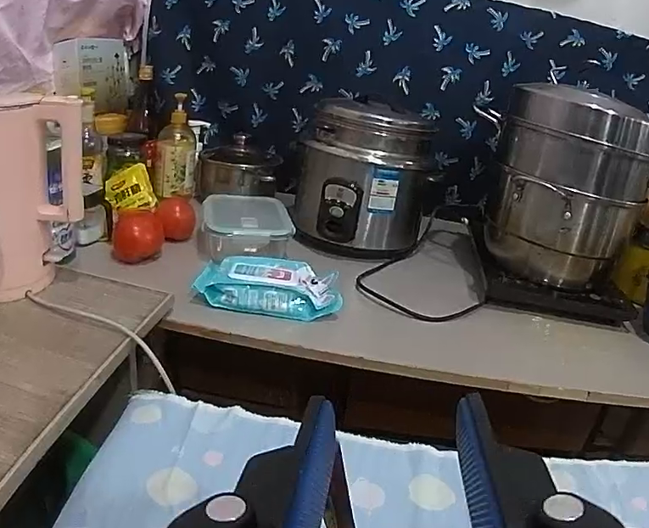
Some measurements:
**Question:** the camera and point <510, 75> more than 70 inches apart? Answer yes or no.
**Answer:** No

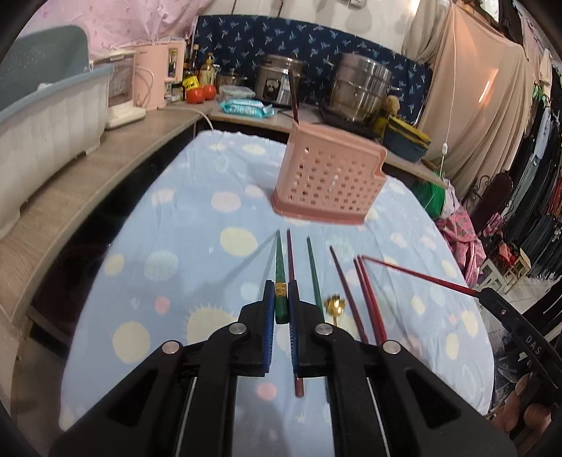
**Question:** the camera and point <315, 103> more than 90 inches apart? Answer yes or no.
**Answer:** No

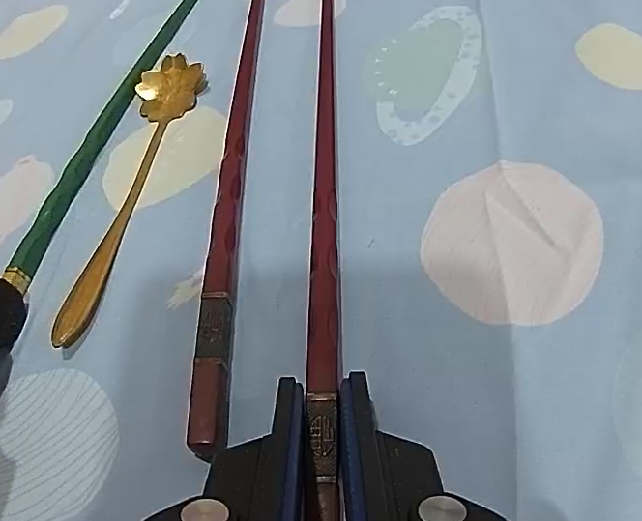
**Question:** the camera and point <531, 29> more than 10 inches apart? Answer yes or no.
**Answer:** No

